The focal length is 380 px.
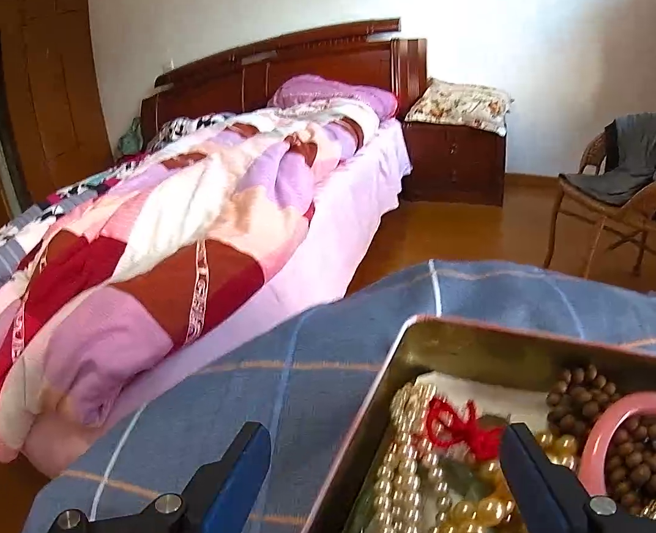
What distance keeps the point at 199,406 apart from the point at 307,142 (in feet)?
3.002

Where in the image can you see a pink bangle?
(643, 402)

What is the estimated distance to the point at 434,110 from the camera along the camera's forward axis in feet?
5.921

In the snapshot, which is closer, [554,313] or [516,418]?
[516,418]

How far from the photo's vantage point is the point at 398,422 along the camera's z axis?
0.150 metres

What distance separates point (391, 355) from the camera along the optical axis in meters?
0.161

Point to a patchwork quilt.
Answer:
(166, 249)

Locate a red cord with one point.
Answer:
(459,427)

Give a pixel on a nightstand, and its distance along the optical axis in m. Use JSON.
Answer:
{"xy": [453, 158], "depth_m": 1.868}

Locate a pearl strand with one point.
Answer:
[404, 494]

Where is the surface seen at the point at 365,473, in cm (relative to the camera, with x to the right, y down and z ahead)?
(1.4, 8.7, 14.2)

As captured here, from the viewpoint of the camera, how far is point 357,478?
0.134 meters

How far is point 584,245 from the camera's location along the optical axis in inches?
54.97

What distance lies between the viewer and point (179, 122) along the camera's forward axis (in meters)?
2.080

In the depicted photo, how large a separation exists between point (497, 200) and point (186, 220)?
171.4 centimetres

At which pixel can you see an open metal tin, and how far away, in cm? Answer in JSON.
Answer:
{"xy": [502, 335], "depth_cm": 16.4}

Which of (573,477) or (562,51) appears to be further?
(562,51)

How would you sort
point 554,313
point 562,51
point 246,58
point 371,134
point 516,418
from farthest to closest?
point 246,58
point 562,51
point 371,134
point 554,313
point 516,418

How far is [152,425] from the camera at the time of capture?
0.189 meters

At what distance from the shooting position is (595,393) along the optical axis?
13.7 cm

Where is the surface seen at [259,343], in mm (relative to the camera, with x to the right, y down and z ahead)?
(-45, 49, 240)

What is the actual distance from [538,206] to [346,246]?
1.383 m

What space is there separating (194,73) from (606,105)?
8.896 feet
